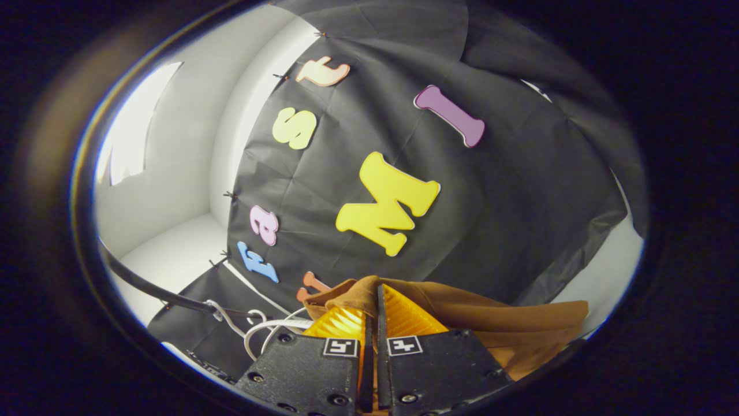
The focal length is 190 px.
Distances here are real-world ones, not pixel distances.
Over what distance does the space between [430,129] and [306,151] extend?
52.1 centimetres

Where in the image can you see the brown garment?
(490,318)

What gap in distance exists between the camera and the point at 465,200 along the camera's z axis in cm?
58.9

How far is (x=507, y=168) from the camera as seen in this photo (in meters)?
0.530

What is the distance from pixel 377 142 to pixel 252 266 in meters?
1.045

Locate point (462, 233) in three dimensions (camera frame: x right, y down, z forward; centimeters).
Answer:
(33.5, 8.8, 61.6)

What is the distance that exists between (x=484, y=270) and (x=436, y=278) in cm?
21.4

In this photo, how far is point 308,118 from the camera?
705mm

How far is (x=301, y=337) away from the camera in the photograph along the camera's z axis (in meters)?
0.064

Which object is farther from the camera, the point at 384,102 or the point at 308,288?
the point at 308,288

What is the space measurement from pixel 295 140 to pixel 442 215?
72.1 cm

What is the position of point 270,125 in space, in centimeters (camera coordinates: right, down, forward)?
(-53.3, -52.1, 77.4)

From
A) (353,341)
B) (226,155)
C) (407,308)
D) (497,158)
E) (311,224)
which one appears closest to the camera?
(353,341)

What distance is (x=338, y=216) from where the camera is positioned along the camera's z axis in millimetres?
715

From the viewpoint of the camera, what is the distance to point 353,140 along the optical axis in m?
0.658

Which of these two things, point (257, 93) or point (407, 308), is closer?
point (407, 308)

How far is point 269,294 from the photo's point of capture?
93.6 cm

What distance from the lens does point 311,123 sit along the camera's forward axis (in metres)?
0.705
